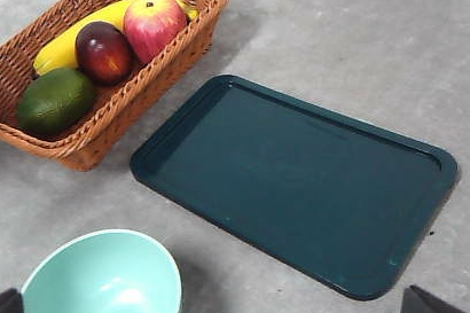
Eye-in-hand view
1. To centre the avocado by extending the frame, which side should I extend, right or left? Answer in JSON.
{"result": "left"}
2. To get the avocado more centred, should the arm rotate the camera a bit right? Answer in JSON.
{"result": "no"}
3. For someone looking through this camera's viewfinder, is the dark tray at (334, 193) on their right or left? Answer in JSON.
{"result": "right"}
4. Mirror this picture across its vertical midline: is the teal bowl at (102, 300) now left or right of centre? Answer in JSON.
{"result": "right"}
